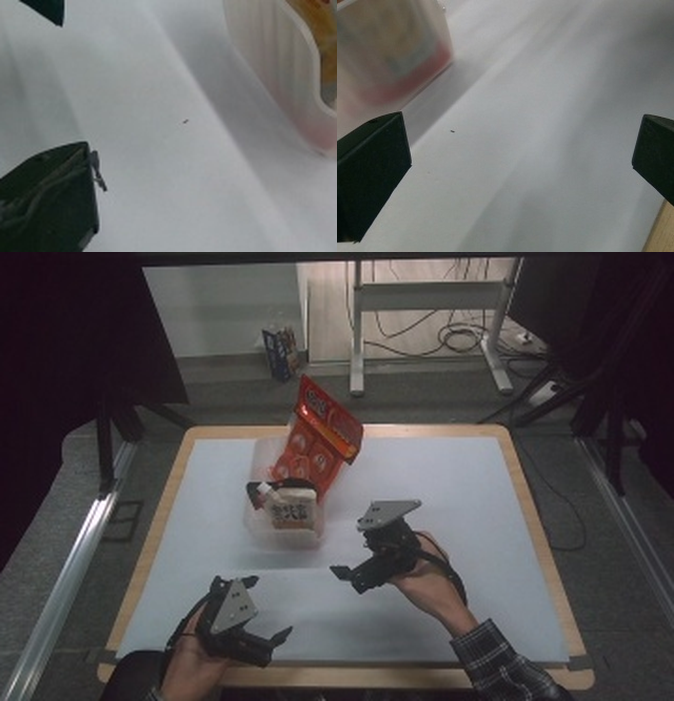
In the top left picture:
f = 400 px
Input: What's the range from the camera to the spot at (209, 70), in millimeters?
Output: 268
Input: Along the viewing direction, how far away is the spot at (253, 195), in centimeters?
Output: 20.8
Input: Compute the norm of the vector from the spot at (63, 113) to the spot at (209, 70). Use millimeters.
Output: 95
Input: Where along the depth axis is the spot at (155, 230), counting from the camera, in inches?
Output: 8.2
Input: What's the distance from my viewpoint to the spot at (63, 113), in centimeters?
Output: 26.8
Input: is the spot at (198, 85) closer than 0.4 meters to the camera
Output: yes
